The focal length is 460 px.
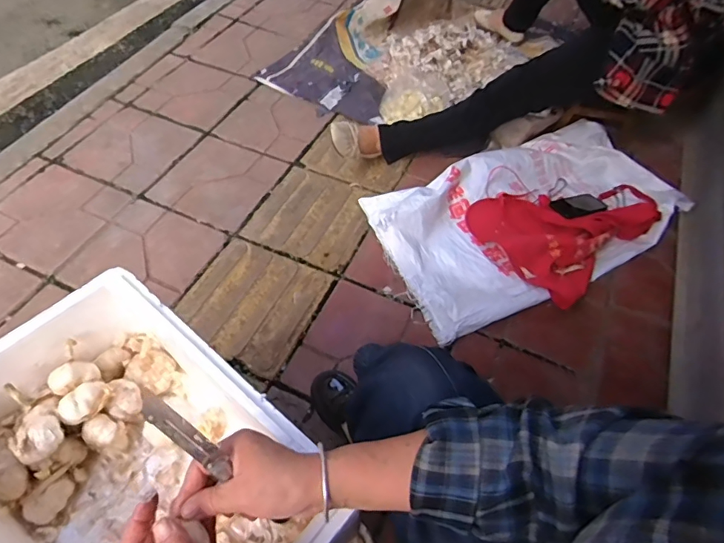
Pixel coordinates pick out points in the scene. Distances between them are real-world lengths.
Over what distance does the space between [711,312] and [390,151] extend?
871mm

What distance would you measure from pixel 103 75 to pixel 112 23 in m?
0.418

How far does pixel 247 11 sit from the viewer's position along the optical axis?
1.858 metres

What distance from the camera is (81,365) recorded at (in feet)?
1.945

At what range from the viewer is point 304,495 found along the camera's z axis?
0.371m

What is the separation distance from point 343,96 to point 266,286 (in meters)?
0.808

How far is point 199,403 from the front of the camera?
64.8cm

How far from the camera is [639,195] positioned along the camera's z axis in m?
1.320

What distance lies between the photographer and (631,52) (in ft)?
3.836

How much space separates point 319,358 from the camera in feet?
3.293

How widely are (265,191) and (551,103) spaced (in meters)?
0.882

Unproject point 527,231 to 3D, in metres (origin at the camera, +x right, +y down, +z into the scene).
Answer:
(0.426, -0.104, 1.191)

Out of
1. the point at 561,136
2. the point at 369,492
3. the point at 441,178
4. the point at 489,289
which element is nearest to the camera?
the point at 369,492

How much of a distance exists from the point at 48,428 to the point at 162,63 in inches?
57.08

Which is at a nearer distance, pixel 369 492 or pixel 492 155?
pixel 369 492

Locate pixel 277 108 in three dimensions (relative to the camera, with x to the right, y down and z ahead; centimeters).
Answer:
(-27.8, -53.2, 151.0)

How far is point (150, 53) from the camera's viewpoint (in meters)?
1.669

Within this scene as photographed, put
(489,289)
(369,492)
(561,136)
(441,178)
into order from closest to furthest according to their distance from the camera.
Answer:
1. (369,492)
2. (489,289)
3. (441,178)
4. (561,136)

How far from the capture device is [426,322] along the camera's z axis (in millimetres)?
1068

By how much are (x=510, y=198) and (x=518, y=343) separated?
1.359ft

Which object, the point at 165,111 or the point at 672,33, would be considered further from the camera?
the point at 165,111

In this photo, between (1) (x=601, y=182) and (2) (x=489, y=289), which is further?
(1) (x=601, y=182)

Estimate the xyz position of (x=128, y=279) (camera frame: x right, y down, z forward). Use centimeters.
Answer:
(-30.5, 1.0, 60.4)
